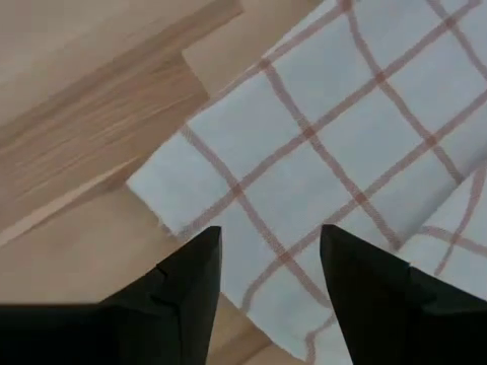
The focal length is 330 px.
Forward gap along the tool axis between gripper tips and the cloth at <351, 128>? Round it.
Still 13 cm.
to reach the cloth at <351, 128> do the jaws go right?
yes
